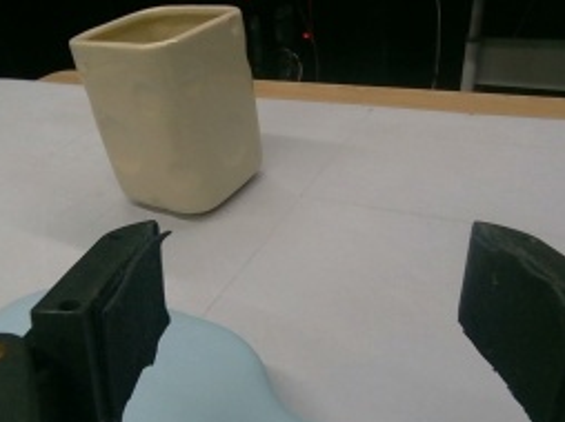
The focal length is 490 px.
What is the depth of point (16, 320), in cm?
18.0
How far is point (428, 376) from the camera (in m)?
0.191
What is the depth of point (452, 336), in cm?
20.5
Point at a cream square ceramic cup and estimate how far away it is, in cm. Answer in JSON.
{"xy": [163, 65], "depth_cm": 24.0}
